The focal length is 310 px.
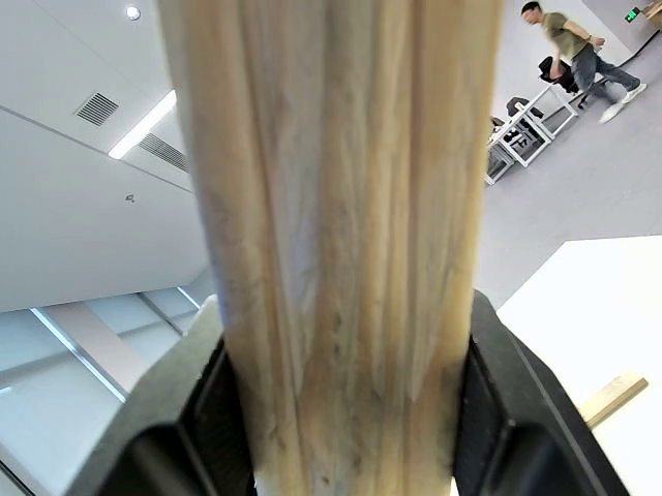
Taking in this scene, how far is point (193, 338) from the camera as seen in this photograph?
2.43 inches

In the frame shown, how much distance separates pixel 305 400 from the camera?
0.212 feet

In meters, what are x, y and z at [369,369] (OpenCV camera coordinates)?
(0.006, 0.022, 0.063)

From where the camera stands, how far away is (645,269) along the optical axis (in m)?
0.484

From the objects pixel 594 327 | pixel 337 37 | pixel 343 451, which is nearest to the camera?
pixel 337 37

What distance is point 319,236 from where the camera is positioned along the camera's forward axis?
5.9cm

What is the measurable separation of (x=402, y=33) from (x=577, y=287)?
2.290ft

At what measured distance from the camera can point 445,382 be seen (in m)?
0.063

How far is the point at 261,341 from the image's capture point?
0.063 meters

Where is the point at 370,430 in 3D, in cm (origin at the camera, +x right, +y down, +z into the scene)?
(0.6, 3.6, 6.7)

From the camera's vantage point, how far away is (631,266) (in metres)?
0.515

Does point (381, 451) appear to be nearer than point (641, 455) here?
Yes

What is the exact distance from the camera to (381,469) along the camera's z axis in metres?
0.072

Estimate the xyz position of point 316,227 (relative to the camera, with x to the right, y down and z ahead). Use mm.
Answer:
(-5, -7, 58)

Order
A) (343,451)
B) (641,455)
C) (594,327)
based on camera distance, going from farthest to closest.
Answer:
(594,327) → (641,455) → (343,451)

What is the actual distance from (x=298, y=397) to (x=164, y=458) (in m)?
0.025

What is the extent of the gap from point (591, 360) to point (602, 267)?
0.715 ft

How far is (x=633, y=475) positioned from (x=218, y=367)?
16.86 inches

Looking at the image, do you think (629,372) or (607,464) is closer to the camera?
(607,464)

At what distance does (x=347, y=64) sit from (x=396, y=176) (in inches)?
0.73

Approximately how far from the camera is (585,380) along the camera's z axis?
426 mm
